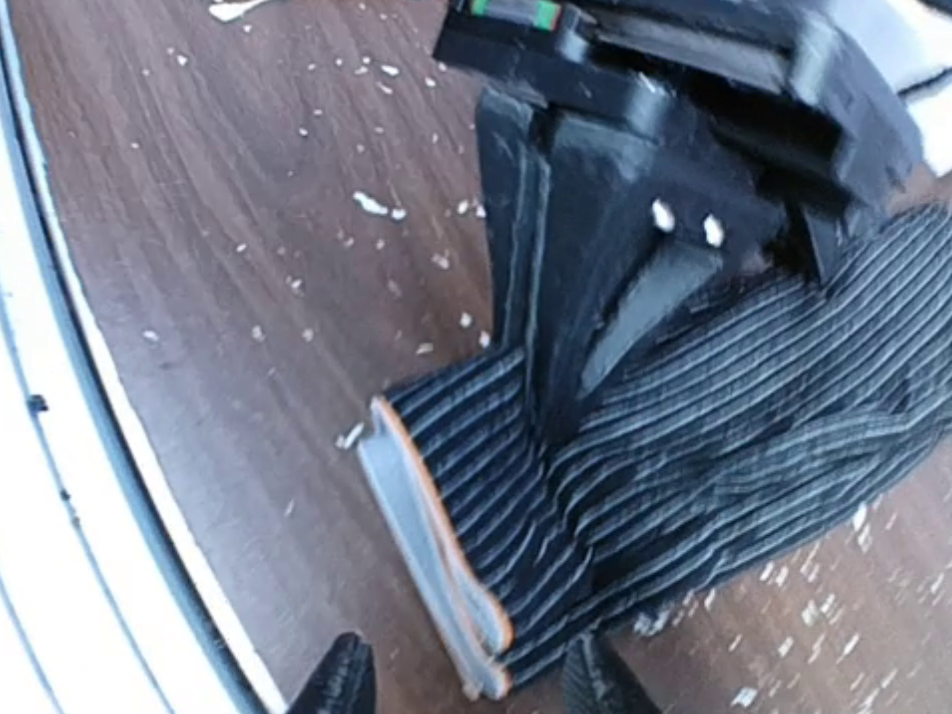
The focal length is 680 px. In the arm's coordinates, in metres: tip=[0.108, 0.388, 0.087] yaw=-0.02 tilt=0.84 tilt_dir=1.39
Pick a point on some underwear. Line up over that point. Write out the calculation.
Underwear: at (751, 427)
Spot straight below the gripper: (417, 633)
Error right in the image ≈ 0.091 m
Error up in the image ≈ 0.051 m
Image right, in the arm's axes = (cos(yaw), sin(yaw)) = (cos(-0.02), sin(-0.02)) = (1.000, -0.020)
Image up, in the arm's axes = (-sin(yaw), cos(yaw)) = (0.020, 1.000)
Move = error right * image right + error up * image up = 0.091 * (1.000, -0.020) + 0.051 * (0.020, 1.000) = (0.092, 0.049) m
Goal = tip + move = (0.108, 0.388) + (0.092, 0.049) = (0.200, 0.437) m
Length of the move = sqrt(0.092^2 + 0.049^2) = 0.104 m
Already lined up (within 0.02 m)? 0.104 >= 0.02, so no
